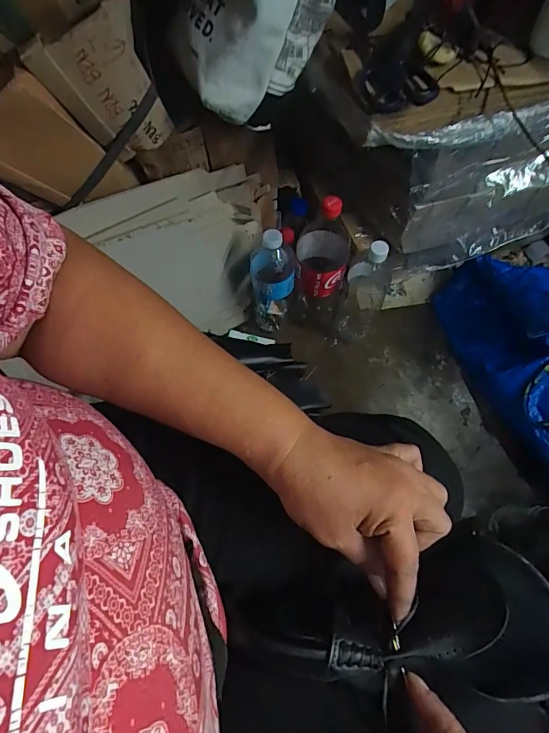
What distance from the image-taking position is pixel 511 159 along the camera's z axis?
580 mm

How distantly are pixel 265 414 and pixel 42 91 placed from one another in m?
0.489

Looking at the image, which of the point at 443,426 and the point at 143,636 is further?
the point at 443,426

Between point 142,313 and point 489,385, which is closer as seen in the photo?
point 142,313

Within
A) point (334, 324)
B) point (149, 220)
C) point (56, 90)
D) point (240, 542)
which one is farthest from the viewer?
point (334, 324)

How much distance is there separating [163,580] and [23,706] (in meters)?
0.089

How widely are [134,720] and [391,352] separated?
793 mm

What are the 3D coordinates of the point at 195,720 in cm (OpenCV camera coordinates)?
(-3.5, 15.6, 18.3)

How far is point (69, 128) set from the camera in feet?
1.717

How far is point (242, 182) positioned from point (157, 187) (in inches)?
5.84

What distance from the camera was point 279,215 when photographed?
32.29 inches

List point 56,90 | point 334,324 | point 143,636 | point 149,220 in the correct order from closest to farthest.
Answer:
point 143,636, point 56,90, point 149,220, point 334,324

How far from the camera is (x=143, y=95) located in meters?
0.537

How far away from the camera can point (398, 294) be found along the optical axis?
937 millimetres

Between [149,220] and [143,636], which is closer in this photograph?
[143,636]

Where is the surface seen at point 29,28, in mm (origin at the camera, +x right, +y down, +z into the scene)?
(-274, -378, 462)

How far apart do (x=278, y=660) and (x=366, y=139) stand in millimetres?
549

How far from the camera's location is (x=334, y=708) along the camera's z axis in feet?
0.825

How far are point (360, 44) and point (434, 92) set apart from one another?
0.132m

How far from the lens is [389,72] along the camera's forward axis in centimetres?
49.5

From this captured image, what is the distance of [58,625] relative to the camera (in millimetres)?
128

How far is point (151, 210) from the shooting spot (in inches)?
25.92

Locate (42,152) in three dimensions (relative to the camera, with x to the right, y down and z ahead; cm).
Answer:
(-30.1, -27.8, 53.7)
